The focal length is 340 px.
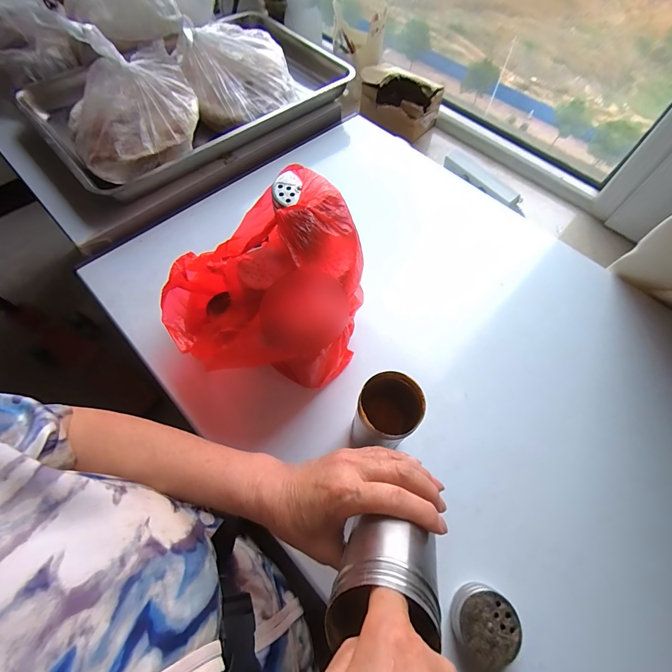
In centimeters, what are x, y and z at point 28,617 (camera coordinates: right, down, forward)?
(-14.5, 13.2, 16.1)

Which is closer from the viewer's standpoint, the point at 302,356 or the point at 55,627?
the point at 55,627

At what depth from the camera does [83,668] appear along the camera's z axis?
160mm

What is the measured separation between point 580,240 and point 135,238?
915 millimetres

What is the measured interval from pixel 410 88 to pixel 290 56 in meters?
0.28

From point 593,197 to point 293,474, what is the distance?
87.1 cm

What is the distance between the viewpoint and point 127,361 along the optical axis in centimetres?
146.5

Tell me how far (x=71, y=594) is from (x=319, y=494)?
14.7 centimetres

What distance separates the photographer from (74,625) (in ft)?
0.55

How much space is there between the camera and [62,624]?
0.17 m

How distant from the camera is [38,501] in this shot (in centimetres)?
19.3

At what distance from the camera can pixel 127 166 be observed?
569 millimetres

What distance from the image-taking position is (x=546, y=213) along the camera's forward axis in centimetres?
80.6

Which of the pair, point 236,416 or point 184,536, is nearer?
point 184,536

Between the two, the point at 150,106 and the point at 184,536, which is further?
the point at 150,106

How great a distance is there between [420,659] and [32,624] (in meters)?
0.18

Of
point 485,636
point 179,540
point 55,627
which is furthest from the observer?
point 485,636

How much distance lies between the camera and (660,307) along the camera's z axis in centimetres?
57.7

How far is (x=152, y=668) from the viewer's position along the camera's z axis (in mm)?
175

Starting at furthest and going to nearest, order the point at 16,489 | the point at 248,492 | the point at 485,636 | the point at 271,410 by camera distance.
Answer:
the point at 271,410 → the point at 485,636 → the point at 248,492 → the point at 16,489

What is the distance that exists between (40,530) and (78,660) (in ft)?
0.22

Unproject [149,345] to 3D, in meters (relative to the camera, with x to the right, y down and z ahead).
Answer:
(-0.292, 0.015, 0.536)

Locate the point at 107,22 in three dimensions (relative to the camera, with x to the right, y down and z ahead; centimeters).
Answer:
(-54.3, -74.5, 81.2)
